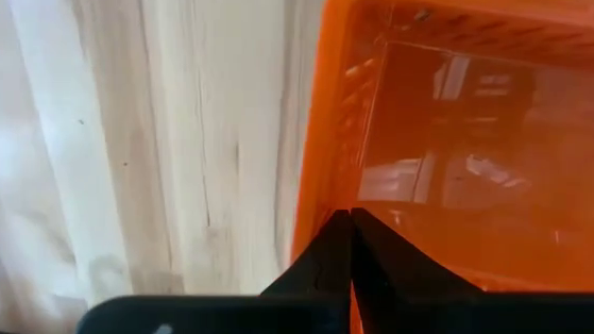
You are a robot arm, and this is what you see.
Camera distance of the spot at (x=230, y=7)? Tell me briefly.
Approximately 0.177 m.

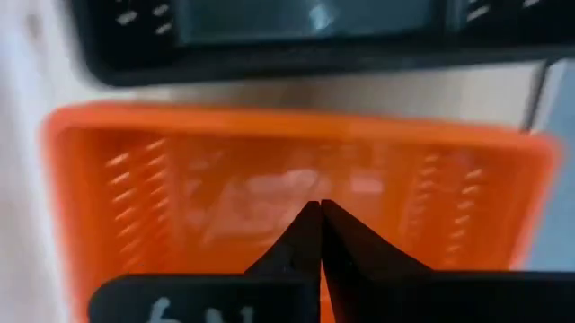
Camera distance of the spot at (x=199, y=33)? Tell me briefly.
Approximately 0.173 m.

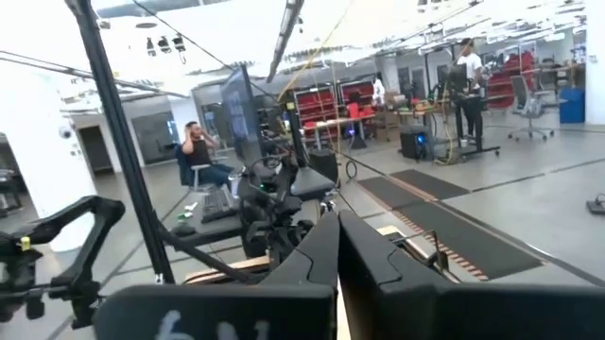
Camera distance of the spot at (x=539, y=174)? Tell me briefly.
Approximately 3.728 m.

